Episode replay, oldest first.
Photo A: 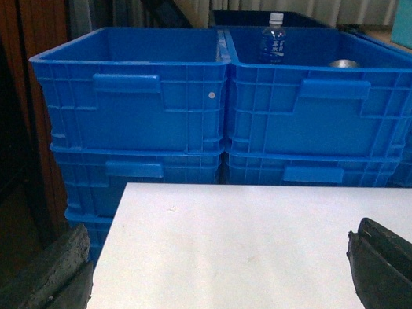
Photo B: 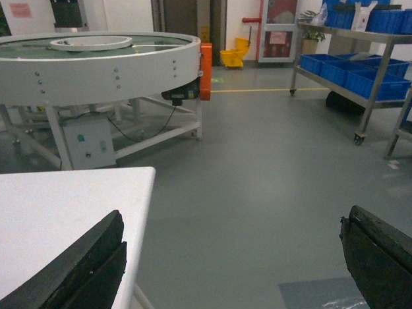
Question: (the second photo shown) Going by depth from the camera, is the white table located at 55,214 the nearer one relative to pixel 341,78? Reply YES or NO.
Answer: YES.

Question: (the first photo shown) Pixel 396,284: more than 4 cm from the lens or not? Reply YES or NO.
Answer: YES.

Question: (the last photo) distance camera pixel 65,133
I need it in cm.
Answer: 154.6 cm.

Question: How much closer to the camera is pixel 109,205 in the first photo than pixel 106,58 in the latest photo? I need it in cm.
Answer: 81.6 cm.

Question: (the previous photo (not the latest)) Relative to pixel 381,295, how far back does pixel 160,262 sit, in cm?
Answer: 31.9 cm.

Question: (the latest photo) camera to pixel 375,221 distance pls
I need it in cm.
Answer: 8.4 cm.

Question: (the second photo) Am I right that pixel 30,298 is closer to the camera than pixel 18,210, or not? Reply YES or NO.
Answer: YES.

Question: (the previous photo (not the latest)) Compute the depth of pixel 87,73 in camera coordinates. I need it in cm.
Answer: 48.4 cm.

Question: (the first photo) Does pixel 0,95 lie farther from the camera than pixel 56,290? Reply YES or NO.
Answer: YES.

